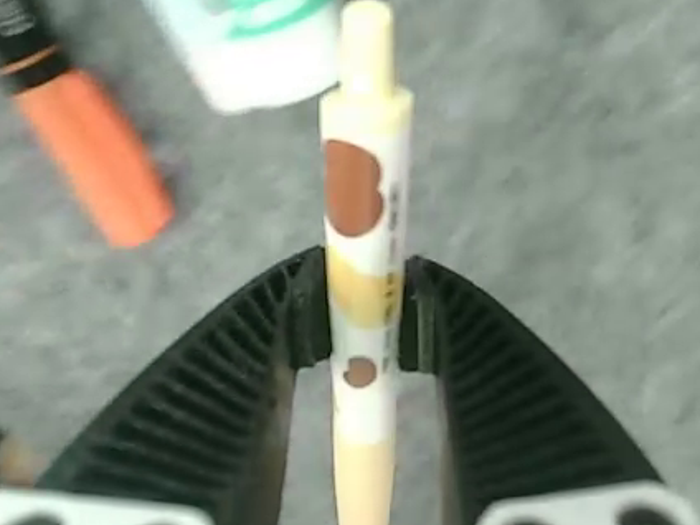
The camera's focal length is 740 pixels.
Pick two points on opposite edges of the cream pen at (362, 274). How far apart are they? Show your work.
Real span ≈ 1.2 cm
Edges: (327, 274), (402, 274)
Apparent span = 402 - 327 = 75 px
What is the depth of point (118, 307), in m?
0.189
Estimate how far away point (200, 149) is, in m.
0.157
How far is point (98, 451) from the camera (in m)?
0.084
